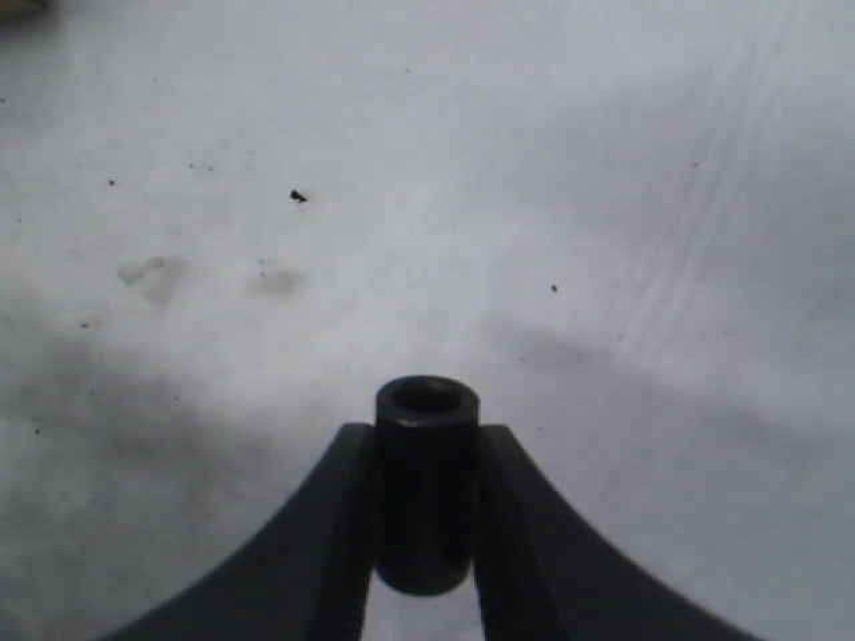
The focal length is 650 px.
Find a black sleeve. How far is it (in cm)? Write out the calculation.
Pixel: (424, 502)
Opposite edges: (427, 375), (427, 594)
Size in the image = 594 - 375 = 219 px
Physical size ≈ 3.6 cm
Distance = focal length × physical size / size in the image = 650 × 3.6 / 219 = 10.7 cm
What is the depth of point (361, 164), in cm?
16.8
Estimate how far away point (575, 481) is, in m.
0.169
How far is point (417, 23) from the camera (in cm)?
16.4
